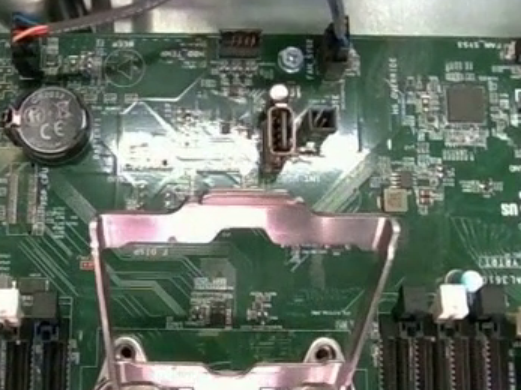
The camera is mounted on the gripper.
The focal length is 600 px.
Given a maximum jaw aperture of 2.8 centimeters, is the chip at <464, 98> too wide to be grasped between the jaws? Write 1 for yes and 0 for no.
0
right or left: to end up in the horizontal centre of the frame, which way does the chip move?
left
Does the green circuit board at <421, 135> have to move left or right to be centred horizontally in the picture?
left
